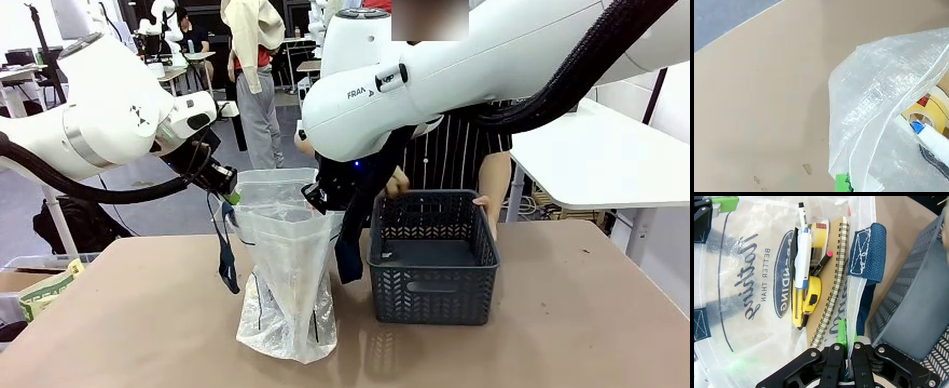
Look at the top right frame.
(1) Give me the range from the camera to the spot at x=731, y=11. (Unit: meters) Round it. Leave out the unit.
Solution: 1.37
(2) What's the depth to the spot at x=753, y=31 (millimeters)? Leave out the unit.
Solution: 385
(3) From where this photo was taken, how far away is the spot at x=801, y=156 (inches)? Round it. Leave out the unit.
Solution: 14
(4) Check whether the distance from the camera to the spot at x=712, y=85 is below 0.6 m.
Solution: Yes.
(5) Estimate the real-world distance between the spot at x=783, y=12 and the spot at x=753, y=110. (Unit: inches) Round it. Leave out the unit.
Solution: 5
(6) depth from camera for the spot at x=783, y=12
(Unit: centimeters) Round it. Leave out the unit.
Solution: 39
